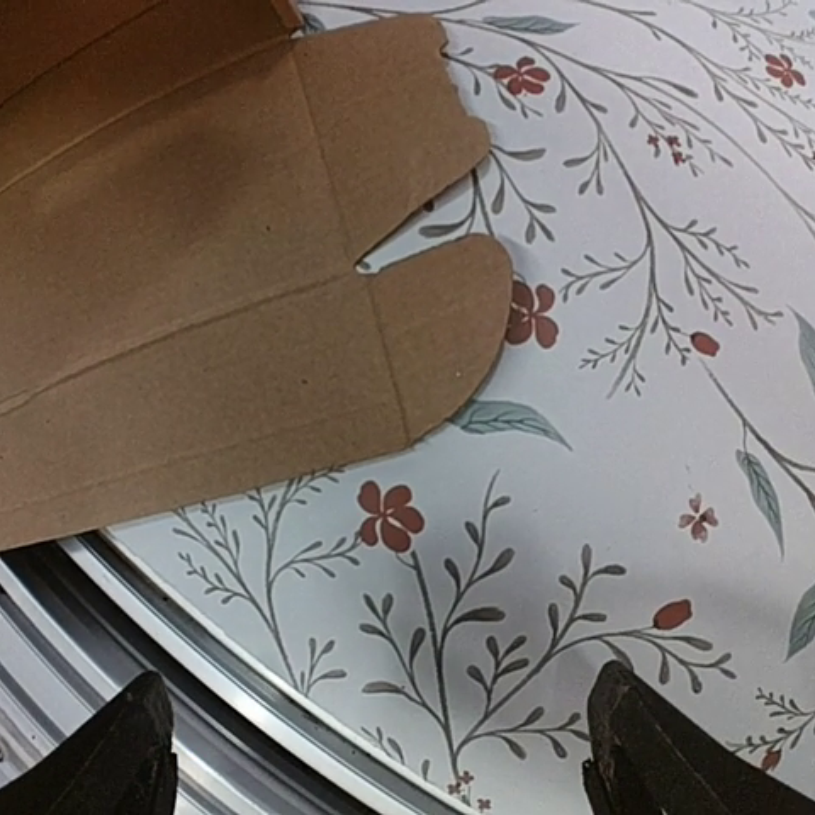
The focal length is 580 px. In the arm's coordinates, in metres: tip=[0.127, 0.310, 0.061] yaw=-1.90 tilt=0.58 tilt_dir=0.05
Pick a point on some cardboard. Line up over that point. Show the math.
Cardboard: at (141, 330)
Where the gripper would land: (424, 624)
Offset right in the image ~ -0.083 m
Offset up in the image ~ 0.083 m
Image right, in the arm's axes = (cos(yaw), sin(yaw)) = (cos(-1.90), sin(-1.90)) = (-0.323, -0.946)
Image up, in the arm's axes = (-sin(yaw), cos(yaw)) = (0.946, -0.323)
Move = offset right * image right + offset up * image up = -0.083 * (-0.323, -0.946) + 0.083 * (0.946, -0.323) = (0.105, 0.052) m
Target = tip + move = (0.127, 0.310) + (0.105, 0.052) = (0.232, 0.362) m
Length of the move = sqrt(0.105**2 + 0.052**2) = 0.117 m
Lined up before moving (within 0.02 m)? 0.117 >= 0.02, so no
